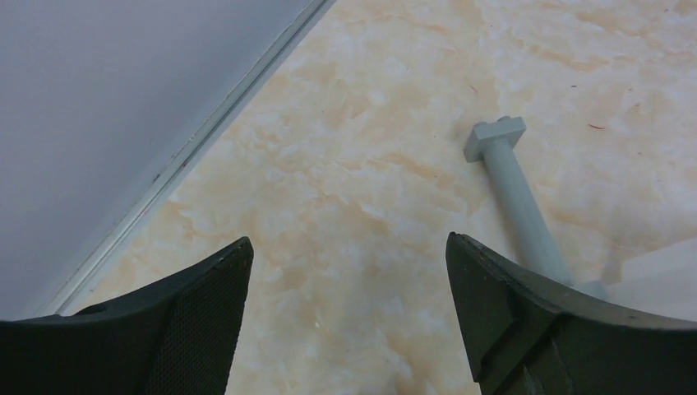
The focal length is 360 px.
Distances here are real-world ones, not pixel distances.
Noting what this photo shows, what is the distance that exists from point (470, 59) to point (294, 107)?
145mm

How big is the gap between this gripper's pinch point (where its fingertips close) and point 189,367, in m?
0.08

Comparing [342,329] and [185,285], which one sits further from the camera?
[342,329]

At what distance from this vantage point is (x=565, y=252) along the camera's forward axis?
0.718 feet

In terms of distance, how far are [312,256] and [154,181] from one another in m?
0.17

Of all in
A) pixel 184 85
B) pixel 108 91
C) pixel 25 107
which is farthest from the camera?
pixel 184 85

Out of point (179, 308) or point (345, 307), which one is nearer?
point (179, 308)

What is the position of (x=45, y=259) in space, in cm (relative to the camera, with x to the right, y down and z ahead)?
(-22.1, 4.4, 25.2)

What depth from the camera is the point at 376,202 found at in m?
0.24

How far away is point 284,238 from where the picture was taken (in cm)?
23.8

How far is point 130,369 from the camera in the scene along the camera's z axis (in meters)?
0.07

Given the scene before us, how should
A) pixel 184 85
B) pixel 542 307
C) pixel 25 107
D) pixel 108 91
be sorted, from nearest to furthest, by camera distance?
pixel 542 307 → pixel 25 107 → pixel 108 91 → pixel 184 85

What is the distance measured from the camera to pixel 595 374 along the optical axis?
62 mm

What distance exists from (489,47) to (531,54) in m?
0.03

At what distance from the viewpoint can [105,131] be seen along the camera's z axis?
25.0 cm

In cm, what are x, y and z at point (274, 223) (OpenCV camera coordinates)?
(-5.5, 1.8, 24.3)

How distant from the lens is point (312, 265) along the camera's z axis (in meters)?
0.23

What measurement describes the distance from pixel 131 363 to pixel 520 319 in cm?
8.5

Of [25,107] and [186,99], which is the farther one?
[186,99]

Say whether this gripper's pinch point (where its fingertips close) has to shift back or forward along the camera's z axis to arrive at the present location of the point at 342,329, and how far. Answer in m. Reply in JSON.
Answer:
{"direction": "forward", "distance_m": 0.064}

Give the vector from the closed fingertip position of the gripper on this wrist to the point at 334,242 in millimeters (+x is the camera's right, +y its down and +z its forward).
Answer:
(-13, 10, 85)

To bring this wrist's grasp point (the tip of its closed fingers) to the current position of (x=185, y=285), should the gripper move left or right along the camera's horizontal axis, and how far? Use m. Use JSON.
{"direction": "left", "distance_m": 0.043}

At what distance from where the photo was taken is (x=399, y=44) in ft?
0.97

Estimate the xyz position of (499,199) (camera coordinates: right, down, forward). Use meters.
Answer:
(0.096, 0.001, 0.235)

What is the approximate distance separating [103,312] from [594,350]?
0.09 meters

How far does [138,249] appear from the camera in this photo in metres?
0.24
